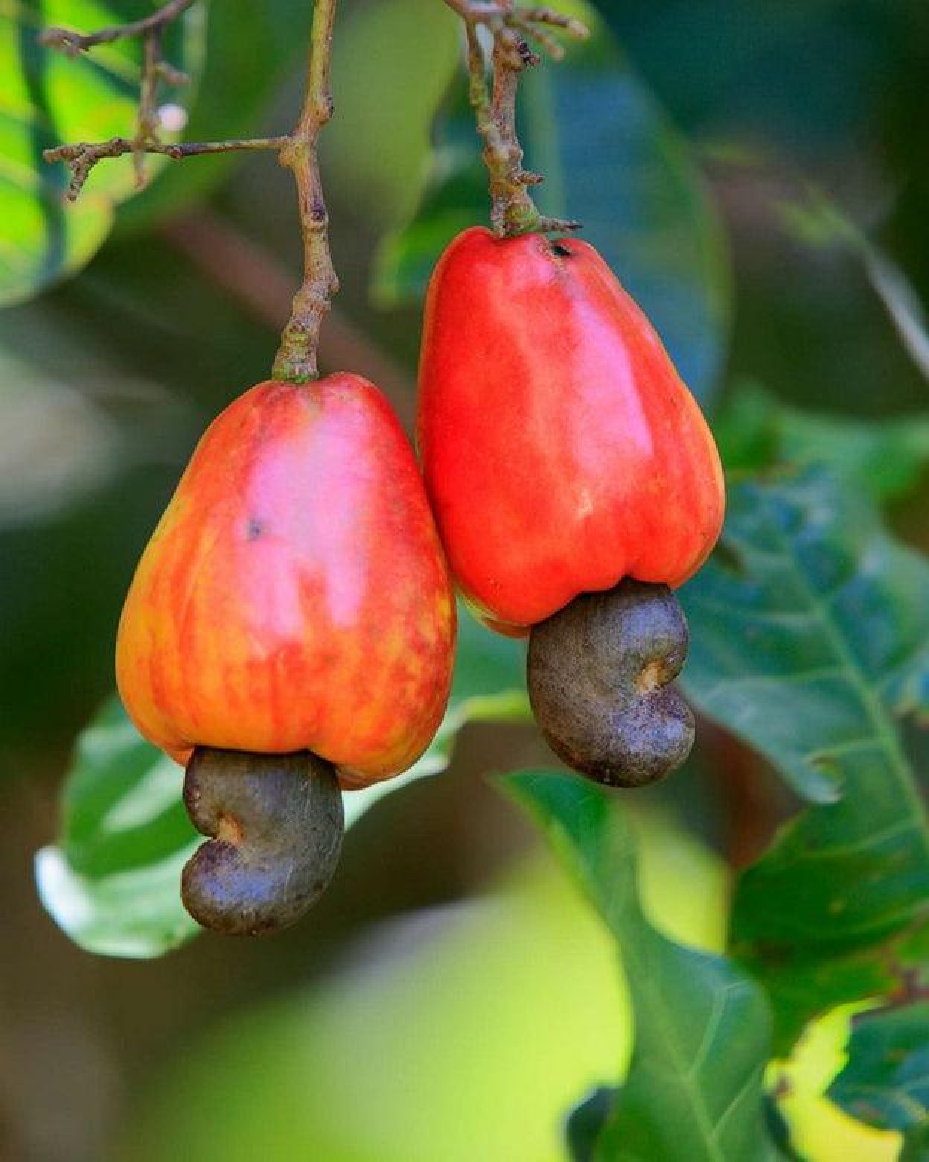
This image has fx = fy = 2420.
I'm curious how wide the red cashew apple located at (x=569, y=487) is. Measure in millimeters. Tell me briefly.

47 mm wide.

I'm curious how wide the green leaf located at (x=157, y=826) is. Measure in millimeters. Tell me briefly.

56 mm wide.

Out of the red cashew apple located at (x=569, y=487) and the tree twig located at (x=125, y=145), which has the greater longest dimension? Answer in a sentence.

bigger is the red cashew apple

Depth of the red cashew apple located at (x=569, y=487) from the viewer, in millimeters? Answer in a sentence.

The red cashew apple located at (x=569, y=487) sits about 393 mm away.

In this picture, how far from the camera is the tree twig located at (x=125, y=145), in millimeters? Answer in a sentence.

That's 402 mm.

